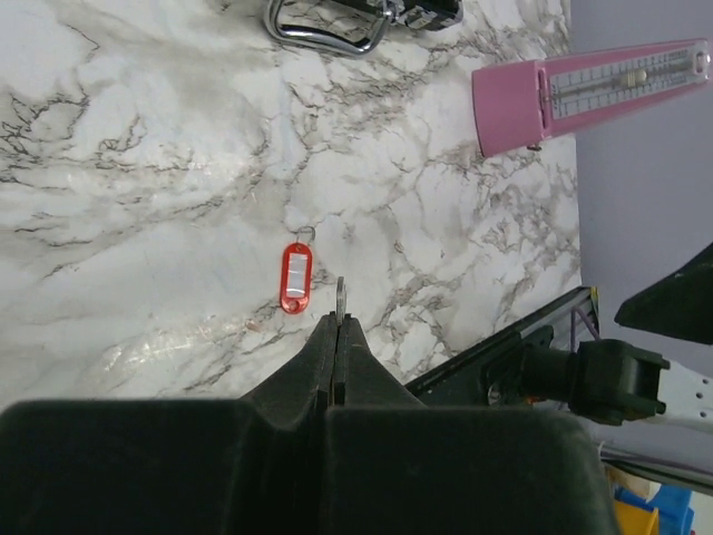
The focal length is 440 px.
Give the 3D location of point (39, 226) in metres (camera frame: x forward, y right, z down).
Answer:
(0.197, -0.146, -0.021)

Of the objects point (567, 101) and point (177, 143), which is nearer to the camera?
point (177, 143)

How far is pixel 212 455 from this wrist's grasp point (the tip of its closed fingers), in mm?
116

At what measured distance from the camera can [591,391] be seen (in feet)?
1.514

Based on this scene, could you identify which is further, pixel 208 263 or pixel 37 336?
pixel 208 263

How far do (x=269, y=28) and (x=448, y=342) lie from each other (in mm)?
320

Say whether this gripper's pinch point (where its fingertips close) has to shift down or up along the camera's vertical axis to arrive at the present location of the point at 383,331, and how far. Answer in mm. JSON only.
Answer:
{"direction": "down", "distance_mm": 31}

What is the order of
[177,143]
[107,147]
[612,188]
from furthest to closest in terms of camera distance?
1. [612,188]
2. [177,143]
3. [107,147]

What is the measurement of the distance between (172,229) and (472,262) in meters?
0.329

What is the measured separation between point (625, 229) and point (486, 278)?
37.5 cm

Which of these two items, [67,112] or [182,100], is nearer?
[67,112]

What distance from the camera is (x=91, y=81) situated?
211 millimetres

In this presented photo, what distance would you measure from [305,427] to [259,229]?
0.252 m

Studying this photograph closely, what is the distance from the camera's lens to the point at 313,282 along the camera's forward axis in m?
0.315

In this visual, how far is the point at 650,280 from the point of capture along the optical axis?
0.706 meters

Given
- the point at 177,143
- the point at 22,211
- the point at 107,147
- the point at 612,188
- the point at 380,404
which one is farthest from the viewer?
the point at 612,188

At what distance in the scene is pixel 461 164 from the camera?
455 millimetres

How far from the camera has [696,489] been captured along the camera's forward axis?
2.253ft

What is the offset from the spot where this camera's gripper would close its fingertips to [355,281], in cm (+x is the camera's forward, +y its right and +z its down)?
(19.8, 0.4, -1.2)

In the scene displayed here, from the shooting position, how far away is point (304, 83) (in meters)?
0.305

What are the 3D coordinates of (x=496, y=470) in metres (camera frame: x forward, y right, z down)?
(0.031, 0.010, 0.014)

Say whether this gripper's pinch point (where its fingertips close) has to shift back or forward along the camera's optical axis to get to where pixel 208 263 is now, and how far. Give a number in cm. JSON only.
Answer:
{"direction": "forward", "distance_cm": 10.8}

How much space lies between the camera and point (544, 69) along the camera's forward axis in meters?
0.435

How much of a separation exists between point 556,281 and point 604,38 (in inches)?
15.69

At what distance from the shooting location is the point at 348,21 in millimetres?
332

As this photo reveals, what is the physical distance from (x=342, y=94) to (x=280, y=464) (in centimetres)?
32.3

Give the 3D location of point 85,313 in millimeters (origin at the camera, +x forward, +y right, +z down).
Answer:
(211, -134, 20)
